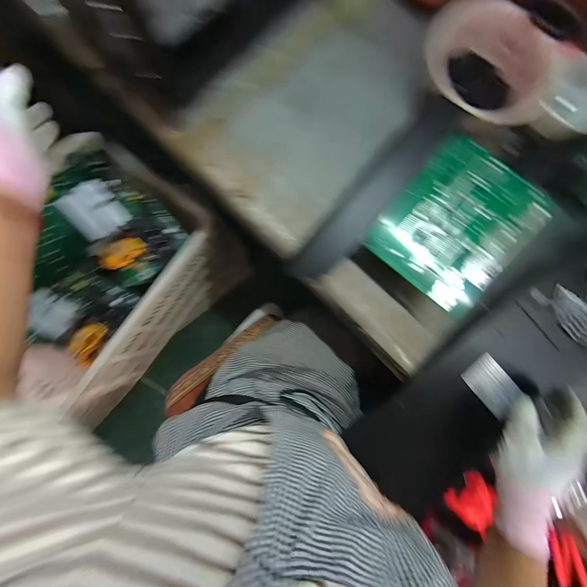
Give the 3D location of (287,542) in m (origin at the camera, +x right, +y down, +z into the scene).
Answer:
(-0.004, 0.149, 0.149)

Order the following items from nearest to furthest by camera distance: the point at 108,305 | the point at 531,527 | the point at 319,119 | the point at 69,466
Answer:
the point at 69,466 < the point at 531,527 < the point at 319,119 < the point at 108,305

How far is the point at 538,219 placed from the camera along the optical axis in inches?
12.44

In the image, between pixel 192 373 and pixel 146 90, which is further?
pixel 192 373

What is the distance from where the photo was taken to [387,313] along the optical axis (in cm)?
37.6

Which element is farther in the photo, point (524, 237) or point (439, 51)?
point (439, 51)

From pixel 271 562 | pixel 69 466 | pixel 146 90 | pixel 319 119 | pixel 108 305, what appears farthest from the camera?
pixel 108 305

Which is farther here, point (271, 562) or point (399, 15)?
point (399, 15)

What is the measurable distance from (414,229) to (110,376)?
72.4cm

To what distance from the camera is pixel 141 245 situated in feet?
1.75

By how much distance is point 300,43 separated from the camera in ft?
1.35

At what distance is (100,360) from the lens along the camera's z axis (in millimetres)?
502

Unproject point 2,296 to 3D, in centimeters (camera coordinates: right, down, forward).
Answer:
(-28.0, 0.3, 24.0)

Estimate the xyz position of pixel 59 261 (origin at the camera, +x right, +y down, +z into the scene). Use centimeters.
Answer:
(-54.1, -7.3, 57.5)

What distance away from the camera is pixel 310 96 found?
43.8 cm

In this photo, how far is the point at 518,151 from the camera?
0.38 meters

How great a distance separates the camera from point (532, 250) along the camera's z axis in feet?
1.09

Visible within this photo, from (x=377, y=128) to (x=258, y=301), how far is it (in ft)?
2.22

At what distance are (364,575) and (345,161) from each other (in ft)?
1.67

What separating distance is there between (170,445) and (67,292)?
475 mm

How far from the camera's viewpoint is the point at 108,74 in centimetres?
35.7

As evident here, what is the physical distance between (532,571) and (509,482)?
3.31 inches

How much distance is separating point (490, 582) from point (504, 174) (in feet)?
1.62
